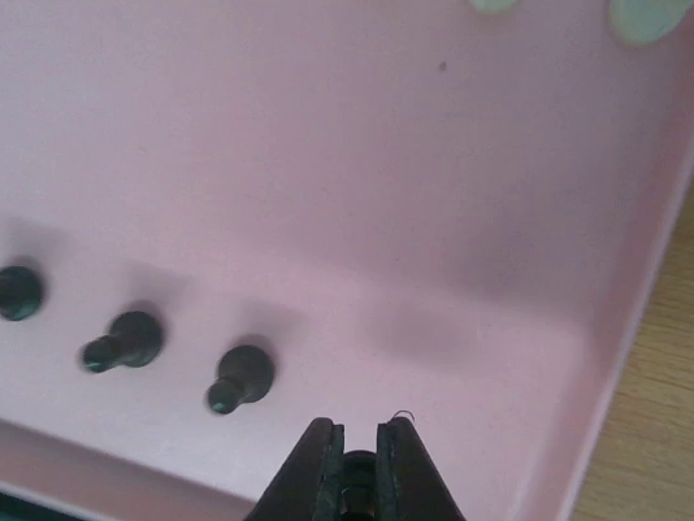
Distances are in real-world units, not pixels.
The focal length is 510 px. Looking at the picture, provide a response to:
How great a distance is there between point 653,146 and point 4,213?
0.174 meters

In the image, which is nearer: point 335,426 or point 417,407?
point 335,426

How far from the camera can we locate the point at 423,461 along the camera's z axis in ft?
0.238

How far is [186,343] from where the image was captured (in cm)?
14.3

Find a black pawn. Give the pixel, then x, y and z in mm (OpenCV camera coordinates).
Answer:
(358, 476), at (2, 41, 96)

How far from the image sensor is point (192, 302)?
0.464ft

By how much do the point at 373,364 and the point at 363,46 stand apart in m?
0.083

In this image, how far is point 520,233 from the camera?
0.128m

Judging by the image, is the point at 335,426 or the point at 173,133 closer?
the point at 335,426

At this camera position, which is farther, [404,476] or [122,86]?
[122,86]

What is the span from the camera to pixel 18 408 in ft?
0.497

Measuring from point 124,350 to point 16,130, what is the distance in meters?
0.070

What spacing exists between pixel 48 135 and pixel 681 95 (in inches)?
6.46

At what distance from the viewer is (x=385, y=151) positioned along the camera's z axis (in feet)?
0.429

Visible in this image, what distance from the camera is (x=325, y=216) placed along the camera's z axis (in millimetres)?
134

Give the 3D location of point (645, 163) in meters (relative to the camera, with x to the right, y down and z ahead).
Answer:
(0.073, -0.024, 0.122)

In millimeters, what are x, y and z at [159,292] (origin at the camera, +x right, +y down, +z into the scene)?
(-52, 9, 142)

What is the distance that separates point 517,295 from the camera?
5.12 inches
